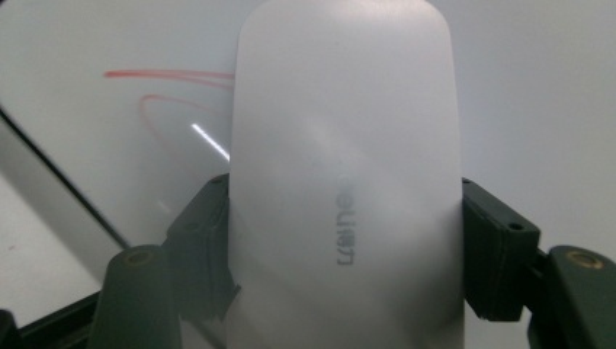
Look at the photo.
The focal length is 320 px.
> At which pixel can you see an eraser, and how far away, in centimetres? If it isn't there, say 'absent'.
(347,175), 8 centimetres
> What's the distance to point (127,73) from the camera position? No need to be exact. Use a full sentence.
Measured from the camera, point (127,73) is 12 centimetres away.
